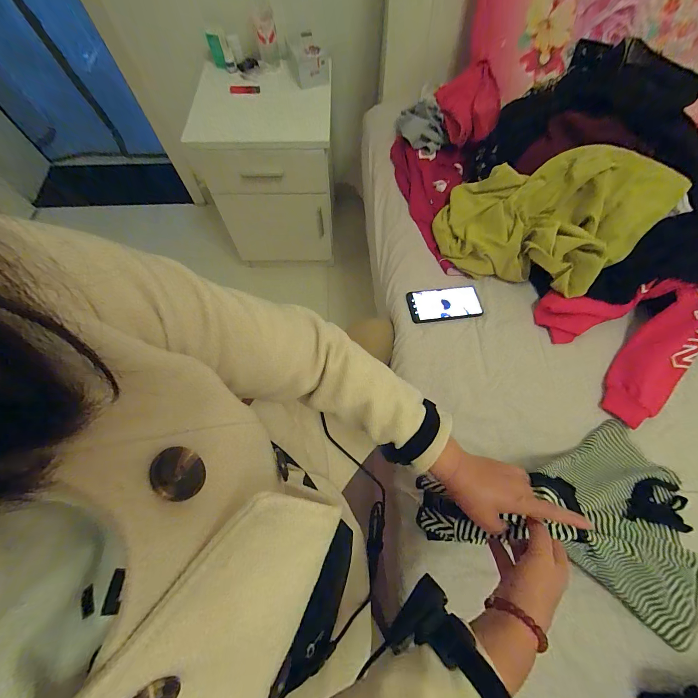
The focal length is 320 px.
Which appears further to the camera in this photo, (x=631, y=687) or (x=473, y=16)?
(x=473, y=16)

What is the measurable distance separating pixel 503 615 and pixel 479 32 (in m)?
1.133

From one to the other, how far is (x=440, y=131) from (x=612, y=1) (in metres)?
0.434

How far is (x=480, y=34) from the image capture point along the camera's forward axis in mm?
766

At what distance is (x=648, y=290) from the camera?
2.086 feet

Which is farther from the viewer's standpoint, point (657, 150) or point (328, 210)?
point (328, 210)

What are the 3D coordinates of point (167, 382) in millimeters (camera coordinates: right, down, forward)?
(-105, 19, 182)

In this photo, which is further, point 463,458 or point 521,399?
point 521,399

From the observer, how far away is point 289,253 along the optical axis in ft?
4.117

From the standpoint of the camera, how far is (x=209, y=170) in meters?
0.911

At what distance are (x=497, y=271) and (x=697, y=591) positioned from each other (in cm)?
62.5

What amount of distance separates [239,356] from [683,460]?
808 millimetres

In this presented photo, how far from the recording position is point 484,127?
0.791 m

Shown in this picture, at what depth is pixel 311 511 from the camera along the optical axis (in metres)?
0.197

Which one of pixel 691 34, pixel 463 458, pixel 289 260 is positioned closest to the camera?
pixel 463 458

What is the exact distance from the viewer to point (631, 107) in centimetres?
69.5

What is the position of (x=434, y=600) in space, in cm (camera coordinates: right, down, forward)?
(9.0, 26.7, 33.4)

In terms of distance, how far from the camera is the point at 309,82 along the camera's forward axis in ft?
2.798

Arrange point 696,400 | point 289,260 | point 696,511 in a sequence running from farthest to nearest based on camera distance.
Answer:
point 289,260
point 696,400
point 696,511

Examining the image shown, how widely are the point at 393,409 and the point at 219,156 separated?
86.8 centimetres

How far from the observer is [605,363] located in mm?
644

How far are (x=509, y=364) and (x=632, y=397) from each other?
223 millimetres

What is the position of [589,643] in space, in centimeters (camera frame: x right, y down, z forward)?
(37.2, 45.5, 48.8)
